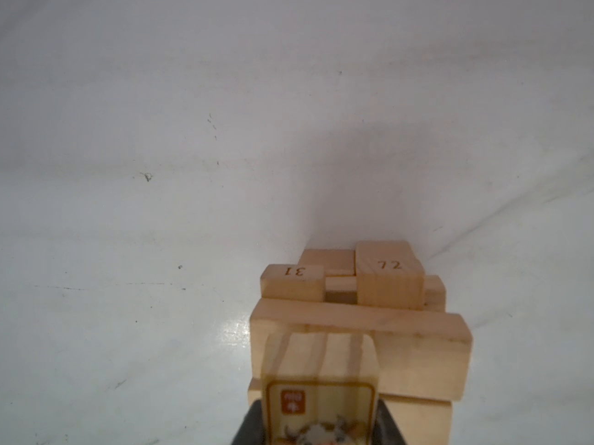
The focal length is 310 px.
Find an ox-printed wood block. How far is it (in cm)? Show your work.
Position in the image: (321, 367)
Edges: (265, 427), (371, 429)
Span in pixels = √((371 − 265)² + (429 − 427)²) = 106 px
Actual span ≈ 2.7 cm
Depth = focal length × actual span ÷ span in pixels = 310 × 2.7 ÷ 106 = 7.9 cm
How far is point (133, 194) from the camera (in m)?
0.180
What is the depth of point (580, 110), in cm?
14.0
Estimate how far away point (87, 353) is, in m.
0.220
